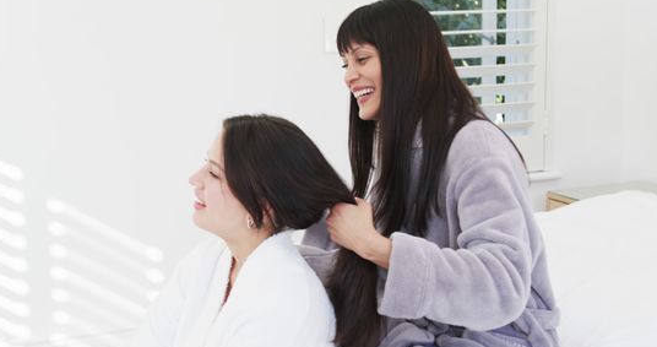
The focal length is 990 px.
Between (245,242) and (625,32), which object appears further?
(625,32)

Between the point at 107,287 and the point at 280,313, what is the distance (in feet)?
5.85

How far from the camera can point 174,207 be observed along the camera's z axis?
323cm

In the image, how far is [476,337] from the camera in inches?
64.4

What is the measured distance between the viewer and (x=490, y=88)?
369cm

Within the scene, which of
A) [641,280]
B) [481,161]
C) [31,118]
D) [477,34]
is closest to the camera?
[481,161]

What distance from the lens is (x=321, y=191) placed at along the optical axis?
1.57 m

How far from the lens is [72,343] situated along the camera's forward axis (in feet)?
10.5

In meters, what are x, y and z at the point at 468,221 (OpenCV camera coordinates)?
(0.22, 0.07, 1.54)

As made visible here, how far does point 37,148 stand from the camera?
3.02m

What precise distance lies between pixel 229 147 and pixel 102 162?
5.24 feet

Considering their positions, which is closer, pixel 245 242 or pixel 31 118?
pixel 245 242

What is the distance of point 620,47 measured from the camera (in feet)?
12.6

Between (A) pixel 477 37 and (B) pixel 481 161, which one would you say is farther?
(A) pixel 477 37

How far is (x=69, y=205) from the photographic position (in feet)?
10.1

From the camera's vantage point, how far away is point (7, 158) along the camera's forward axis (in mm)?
3002

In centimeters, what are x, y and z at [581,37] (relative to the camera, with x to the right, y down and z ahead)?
(97, -52, 378)

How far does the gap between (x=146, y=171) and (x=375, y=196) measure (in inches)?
62.6

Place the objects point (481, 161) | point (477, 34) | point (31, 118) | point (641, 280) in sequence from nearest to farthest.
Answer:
point (481, 161), point (641, 280), point (31, 118), point (477, 34)

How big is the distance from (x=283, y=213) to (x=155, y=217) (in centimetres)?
168

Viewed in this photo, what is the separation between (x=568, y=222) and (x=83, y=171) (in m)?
1.48

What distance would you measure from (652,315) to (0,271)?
6.54ft

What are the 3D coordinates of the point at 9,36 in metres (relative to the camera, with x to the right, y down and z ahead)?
(-0.95, -0.41, 2.94)
